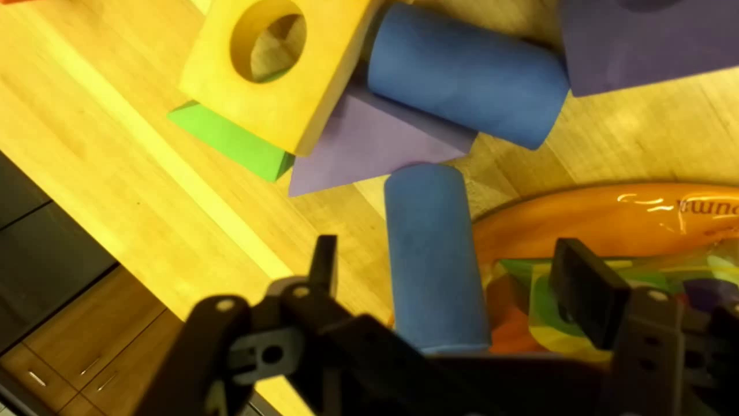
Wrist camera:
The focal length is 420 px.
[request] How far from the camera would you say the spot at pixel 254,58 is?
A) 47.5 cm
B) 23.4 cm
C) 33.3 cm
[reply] B
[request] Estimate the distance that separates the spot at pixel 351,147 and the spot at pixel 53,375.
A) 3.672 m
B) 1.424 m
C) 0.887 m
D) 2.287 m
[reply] D
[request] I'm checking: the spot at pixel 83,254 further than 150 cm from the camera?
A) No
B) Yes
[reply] B
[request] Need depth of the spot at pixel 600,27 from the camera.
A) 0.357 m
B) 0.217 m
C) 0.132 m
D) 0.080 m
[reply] C
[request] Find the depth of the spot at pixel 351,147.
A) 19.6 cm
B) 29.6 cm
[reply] A
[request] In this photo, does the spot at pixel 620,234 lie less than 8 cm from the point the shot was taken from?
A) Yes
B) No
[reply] B
